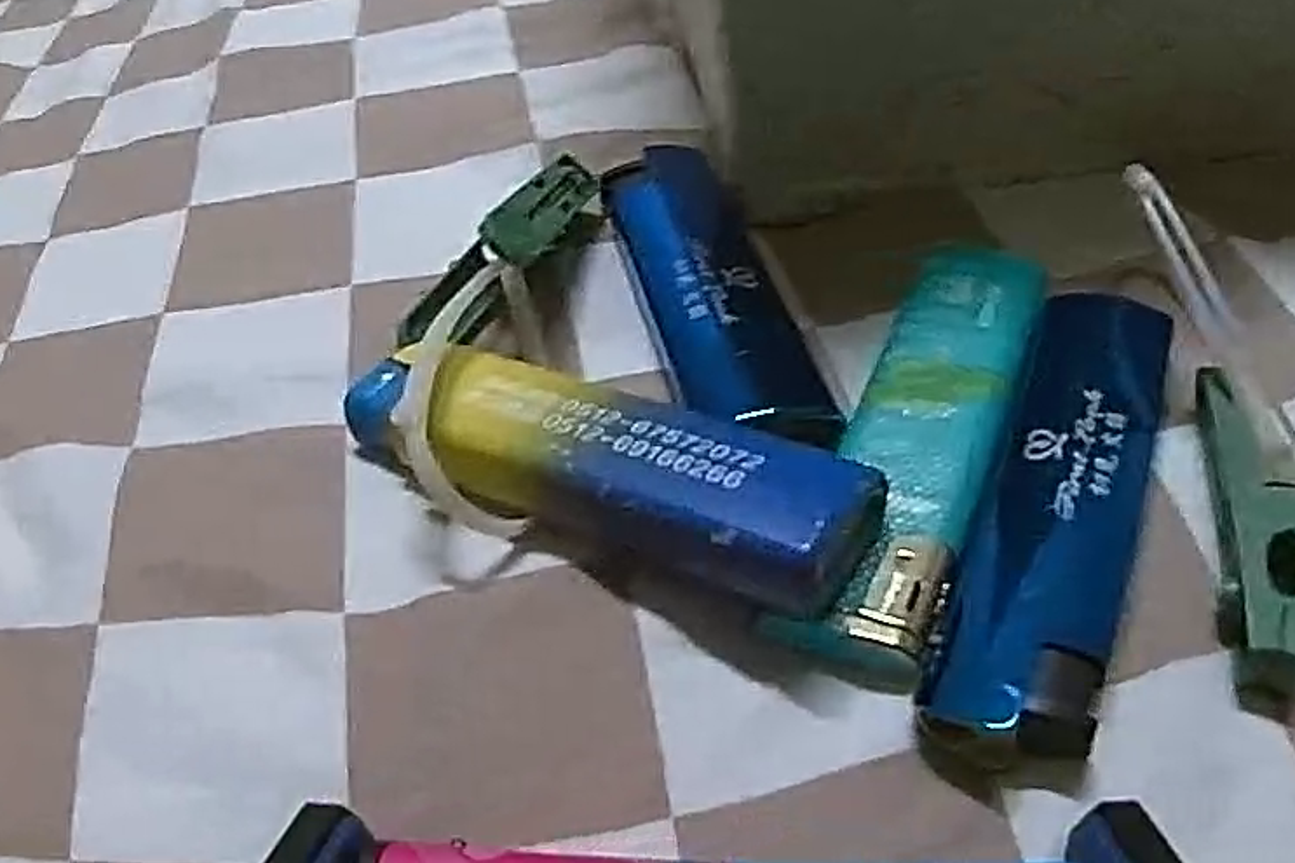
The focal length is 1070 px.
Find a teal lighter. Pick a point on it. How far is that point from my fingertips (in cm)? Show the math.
Where the fingertips would meet: pixel (705, 817), depth ≈ 13.1 cm
Teal lighter: pixel (924, 461), depth ≈ 14.3 cm
Forward = object depth − fingertip depth = 14.3 − 13.1 = 1.2 cm
Right of the fingertips ≈ 3.0 cm
Down from the fingertips ≈ -4.5 cm
Distance = √(forward² + right² + down²) = √(1.2² + 3.0² + (-4.5)²) = 5.5 cm
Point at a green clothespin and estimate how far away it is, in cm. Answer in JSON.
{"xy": [1281, 548], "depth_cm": 12.8}
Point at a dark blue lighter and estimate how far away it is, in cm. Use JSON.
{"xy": [724, 295], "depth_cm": 16.5}
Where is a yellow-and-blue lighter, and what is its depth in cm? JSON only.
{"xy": [619, 478], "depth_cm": 13.2}
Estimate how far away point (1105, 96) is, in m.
0.180
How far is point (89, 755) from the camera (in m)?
0.125
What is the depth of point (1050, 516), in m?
0.131
